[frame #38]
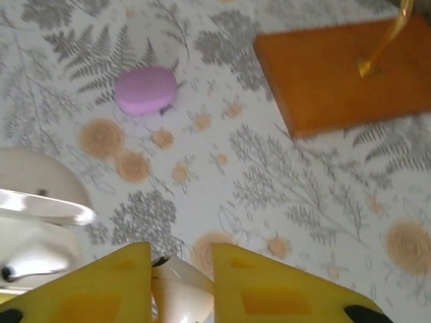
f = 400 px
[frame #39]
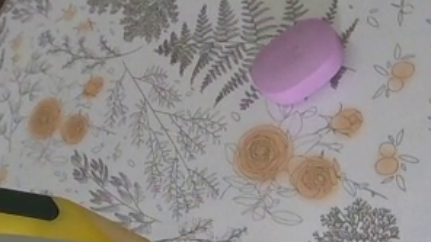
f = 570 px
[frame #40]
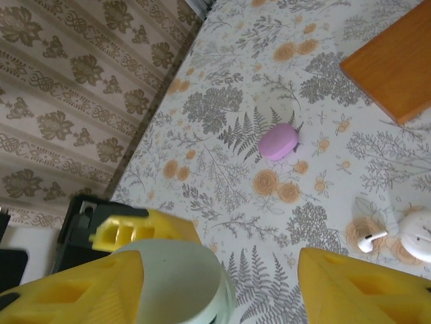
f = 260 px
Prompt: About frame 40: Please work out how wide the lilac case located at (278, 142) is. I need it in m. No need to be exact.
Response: It's about 0.06 m across.

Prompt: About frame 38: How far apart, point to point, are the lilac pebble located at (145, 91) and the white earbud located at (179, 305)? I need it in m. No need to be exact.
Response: approx 0.29 m

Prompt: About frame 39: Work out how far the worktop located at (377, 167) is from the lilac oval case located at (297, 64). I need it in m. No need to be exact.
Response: I get 0.08 m.

